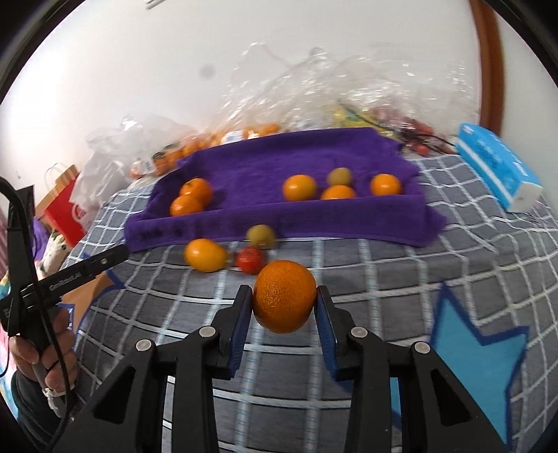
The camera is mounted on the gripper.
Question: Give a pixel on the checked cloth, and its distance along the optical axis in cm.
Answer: (366, 278), 15.2 cm

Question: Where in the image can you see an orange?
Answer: (284, 301)

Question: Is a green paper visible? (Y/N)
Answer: N

